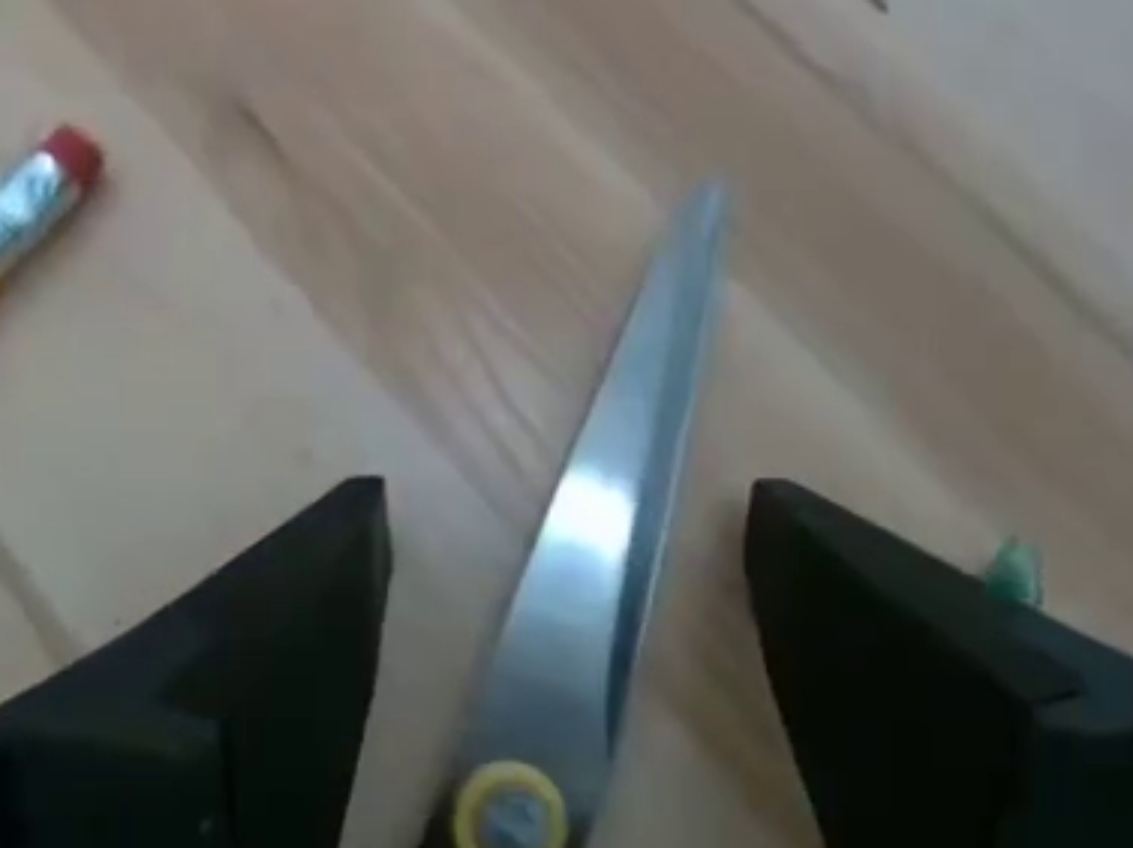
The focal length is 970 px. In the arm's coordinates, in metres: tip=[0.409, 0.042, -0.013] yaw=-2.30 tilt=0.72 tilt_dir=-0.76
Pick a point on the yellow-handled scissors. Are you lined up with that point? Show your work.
Yellow-handled scissors: at (584, 551)
Spot straight below the gripper: (561, 505)
Offset right in the picture ≈ 0.002 m
Offset up in the picture ≈ -0.005 m
Picture right, in the arm's axes = (cos(yaw), sin(yaw)) = (cos(-2.30), sin(-2.30)) = (-0.666, -0.746)
Picture up, in the arm's axes = (-sin(yaw), cos(yaw)) = (0.746, -0.666)
Move = offset right × picture right + offset up × picture up = 0.002 × (-0.666, -0.746) + (-0.005) × (0.746, -0.666) = (-0.005, 0.002) m
Target = tip + move = (0.409, 0.042) + (-0.005, 0.002) = (0.404, 0.044) m
Distance to move = √((-0.005)² + 0.002²) = 0.005 m
Lined up (within 0.02 m)? 0.005 < 0.02, so yes
